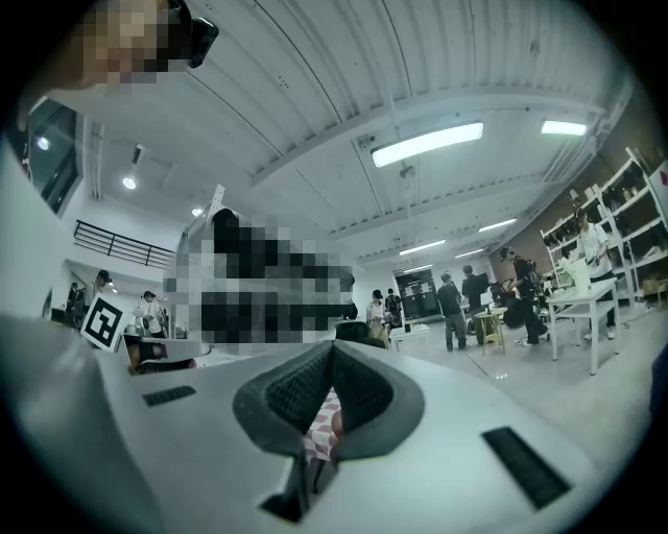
Distance from camera: which is greater, the spot at (x=438, y=199) or the spot at (x=249, y=200)? Format: JSON

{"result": "spot at (x=438, y=199)"}

For this image, is the camera closer to the spot at (x=384, y=194) or not, when compared with the spot at (x=433, y=253)? Format: JSON

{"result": true}

Tell me the distance from the camera to the spot at (x=440, y=190). [feet] Format: JSON

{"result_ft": 7.3}

